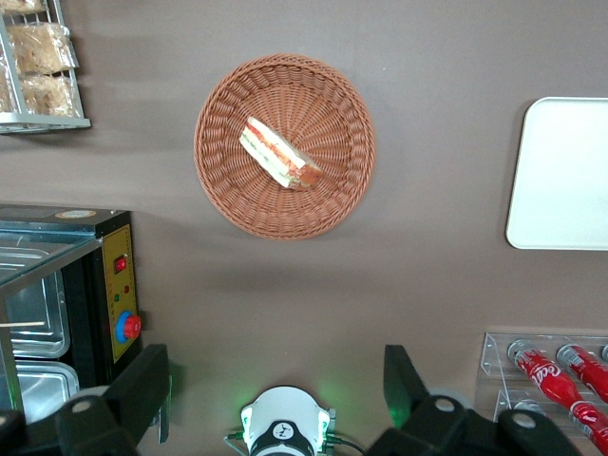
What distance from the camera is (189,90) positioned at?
2.040 feet

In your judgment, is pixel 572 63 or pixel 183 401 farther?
pixel 183 401

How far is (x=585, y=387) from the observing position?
0.71m

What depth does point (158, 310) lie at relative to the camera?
28.75 inches

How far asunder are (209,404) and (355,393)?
31.3cm

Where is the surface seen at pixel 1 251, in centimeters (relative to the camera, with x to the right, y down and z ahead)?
(-44.0, 2.7, 52.9)

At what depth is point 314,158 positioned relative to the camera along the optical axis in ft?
2.09

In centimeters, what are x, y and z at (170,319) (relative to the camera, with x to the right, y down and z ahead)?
(-27.2, 17.4, 73.6)

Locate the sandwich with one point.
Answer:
[281,155]

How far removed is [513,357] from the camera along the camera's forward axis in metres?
0.72

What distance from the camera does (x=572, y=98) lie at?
0.61 meters

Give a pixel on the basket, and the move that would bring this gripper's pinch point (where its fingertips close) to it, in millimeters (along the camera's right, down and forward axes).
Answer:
(285, 228), offset (-25, -60, 482)

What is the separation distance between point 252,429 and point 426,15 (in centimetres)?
79.1

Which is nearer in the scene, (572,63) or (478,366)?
(572,63)

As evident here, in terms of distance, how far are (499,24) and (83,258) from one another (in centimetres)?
75.1

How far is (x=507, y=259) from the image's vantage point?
2.274ft

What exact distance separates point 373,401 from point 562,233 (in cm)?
49.7

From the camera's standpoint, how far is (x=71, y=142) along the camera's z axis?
2.121 ft

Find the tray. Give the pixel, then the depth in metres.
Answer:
[561,176], 0.650 metres

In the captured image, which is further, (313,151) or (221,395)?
(221,395)
